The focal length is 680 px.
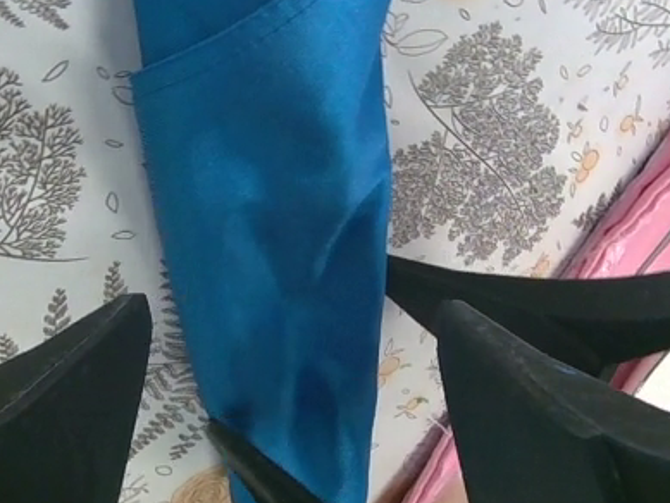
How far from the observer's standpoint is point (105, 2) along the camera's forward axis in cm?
15.8

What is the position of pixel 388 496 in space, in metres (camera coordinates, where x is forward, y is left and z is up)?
(0.392, -0.030, -0.140)

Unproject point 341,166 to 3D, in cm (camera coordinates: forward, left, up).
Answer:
(18.1, -0.2, 2.3)

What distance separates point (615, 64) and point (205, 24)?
0.662ft

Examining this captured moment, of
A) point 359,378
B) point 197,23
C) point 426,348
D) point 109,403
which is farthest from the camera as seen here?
point 426,348

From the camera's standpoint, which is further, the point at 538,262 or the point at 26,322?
the point at 538,262

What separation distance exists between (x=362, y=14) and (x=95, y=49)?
0.066 meters

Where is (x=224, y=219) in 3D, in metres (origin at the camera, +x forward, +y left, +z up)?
(0.184, 0.030, 0.009)

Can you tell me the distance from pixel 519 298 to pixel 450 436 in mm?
177

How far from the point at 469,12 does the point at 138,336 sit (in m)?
0.154

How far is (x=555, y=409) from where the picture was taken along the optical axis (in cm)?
8.7

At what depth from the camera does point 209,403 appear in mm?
232

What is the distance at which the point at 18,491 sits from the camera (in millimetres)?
82

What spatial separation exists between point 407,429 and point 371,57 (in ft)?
0.782

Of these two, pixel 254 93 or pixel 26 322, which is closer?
pixel 254 93

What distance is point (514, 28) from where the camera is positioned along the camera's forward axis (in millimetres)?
240

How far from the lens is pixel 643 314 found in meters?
0.184

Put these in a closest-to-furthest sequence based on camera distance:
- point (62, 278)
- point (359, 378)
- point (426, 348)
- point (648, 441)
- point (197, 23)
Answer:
point (648, 441) < point (197, 23) < point (62, 278) < point (359, 378) < point (426, 348)

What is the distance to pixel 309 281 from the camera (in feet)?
0.699

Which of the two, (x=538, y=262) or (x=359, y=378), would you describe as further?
(x=538, y=262)

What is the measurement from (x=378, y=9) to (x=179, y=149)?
2.37 inches

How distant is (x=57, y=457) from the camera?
0.095 meters

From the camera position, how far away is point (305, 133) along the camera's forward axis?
0.171 metres
